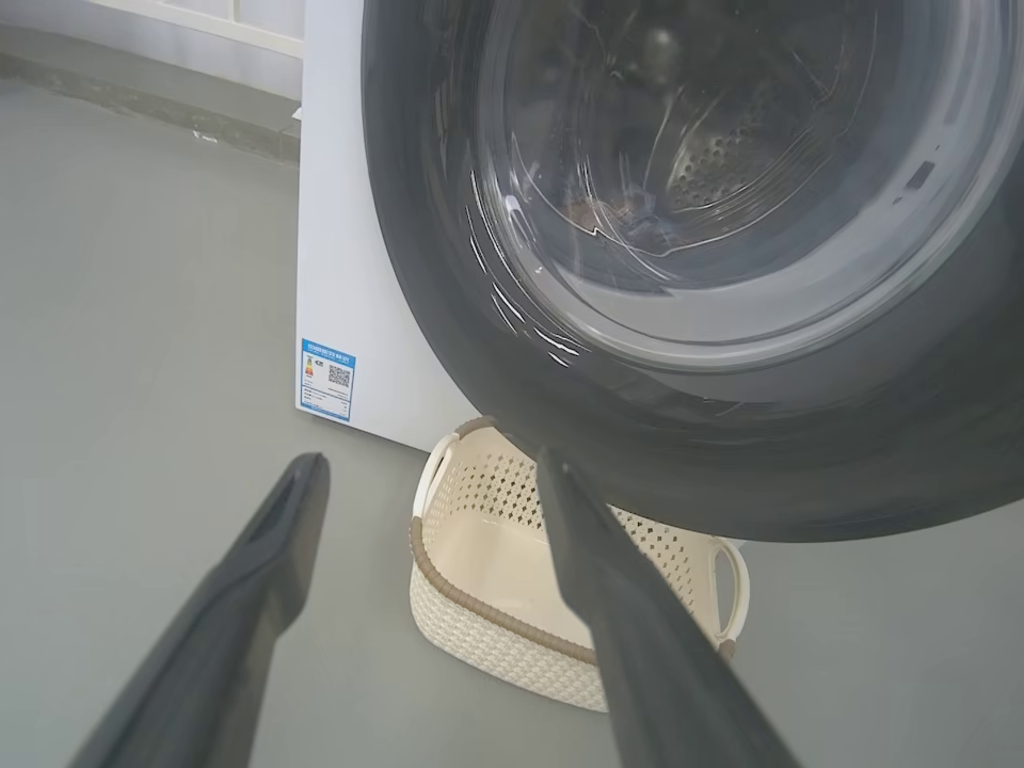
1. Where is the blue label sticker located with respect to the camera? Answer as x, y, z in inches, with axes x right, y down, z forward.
(-5.4, -0.3, 23.5)
